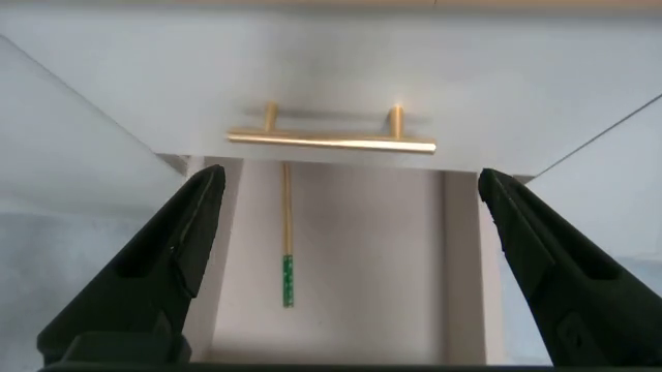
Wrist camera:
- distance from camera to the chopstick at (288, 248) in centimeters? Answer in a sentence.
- The range from the camera to the chopstick at (288, 248) is 50.2 cm.
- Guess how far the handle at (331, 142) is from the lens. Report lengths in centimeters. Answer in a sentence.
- The estimated depth of the handle at (331, 142) from the camera is 25.3 cm.
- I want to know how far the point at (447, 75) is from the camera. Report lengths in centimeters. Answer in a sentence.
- The distance from the camera to the point at (447, 75) is 23.0 cm.
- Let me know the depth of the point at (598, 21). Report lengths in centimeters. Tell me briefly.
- The point at (598, 21) sits 18.3 cm from the camera.
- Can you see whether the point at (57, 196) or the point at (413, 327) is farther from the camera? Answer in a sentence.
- Between the point at (57, 196) and the point at (413, 327), the object deeper in the scene is the point at (57, 196).
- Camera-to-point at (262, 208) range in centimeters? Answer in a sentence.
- From the viewpoint of this photo, the point at (262, 208) is 52.6 cm away.
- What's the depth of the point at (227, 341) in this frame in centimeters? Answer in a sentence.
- From the viewpoint of this photo, the point at (227, 341) is 46.1 cm away.
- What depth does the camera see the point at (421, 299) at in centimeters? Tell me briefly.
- The scene depth at the point at (421, 299) is 47.0 cm.
